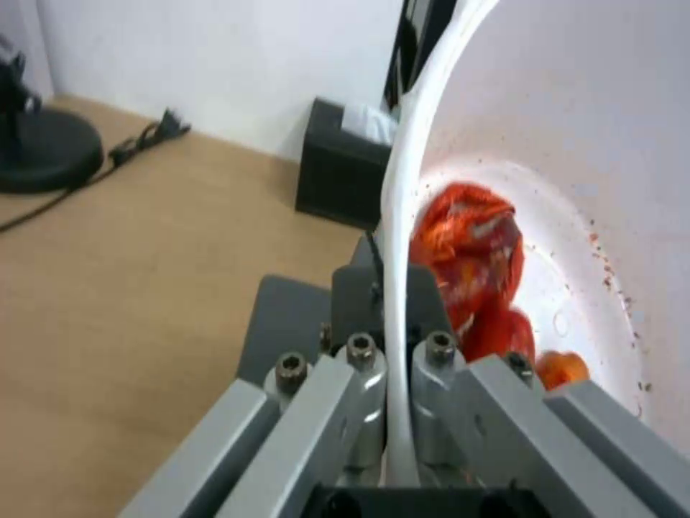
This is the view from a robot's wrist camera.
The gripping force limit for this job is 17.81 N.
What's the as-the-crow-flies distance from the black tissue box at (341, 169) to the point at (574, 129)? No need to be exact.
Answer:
~33 cm.
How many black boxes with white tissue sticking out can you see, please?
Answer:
There is one.
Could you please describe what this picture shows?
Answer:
A grey metal gripper holds the rim of a white container with red and orange items inside, above a light wooden table with a black box and a black cable towards the back.
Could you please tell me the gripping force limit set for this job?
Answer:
17.81 N
